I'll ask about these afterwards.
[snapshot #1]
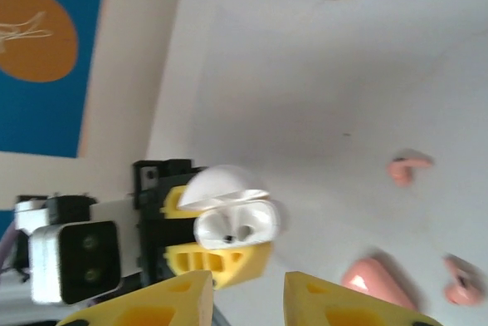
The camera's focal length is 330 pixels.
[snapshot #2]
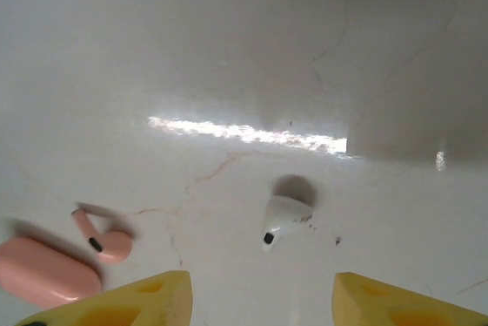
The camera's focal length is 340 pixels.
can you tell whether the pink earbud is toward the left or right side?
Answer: left
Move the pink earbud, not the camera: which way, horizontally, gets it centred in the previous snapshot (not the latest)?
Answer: left
